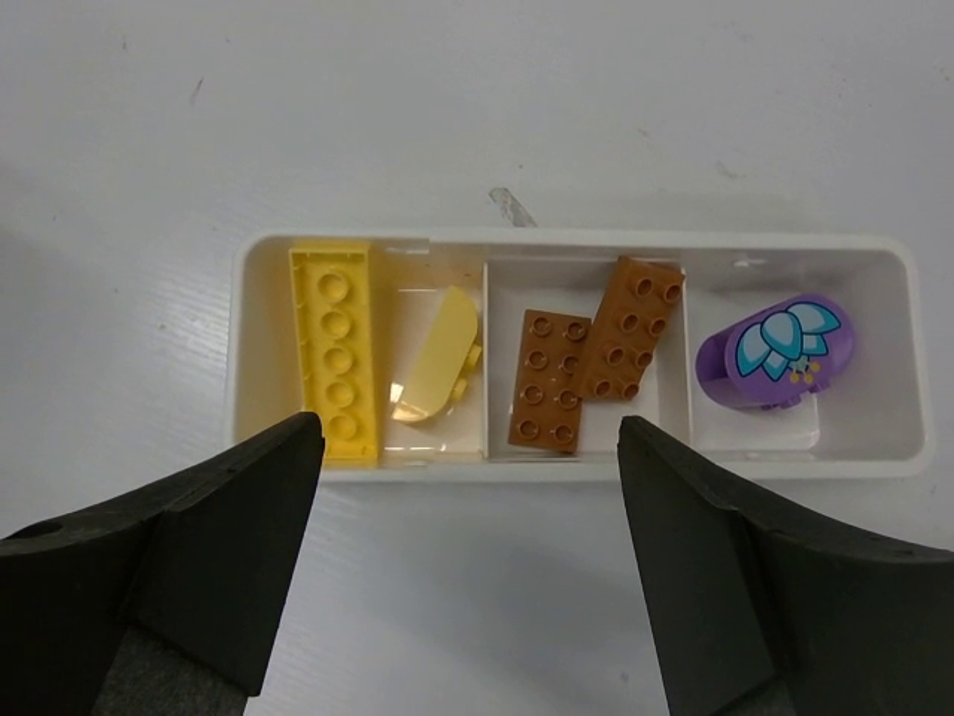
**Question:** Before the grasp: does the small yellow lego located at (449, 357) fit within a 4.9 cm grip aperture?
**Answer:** yes

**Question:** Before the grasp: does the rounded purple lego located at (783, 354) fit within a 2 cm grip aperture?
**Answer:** no

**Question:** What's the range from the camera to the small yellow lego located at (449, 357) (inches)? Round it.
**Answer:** 10 in

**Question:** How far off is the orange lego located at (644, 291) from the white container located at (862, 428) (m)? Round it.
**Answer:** 0.12 m

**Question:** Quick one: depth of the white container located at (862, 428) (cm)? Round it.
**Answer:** 26 cm

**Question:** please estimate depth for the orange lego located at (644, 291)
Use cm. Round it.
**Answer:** 24 cm

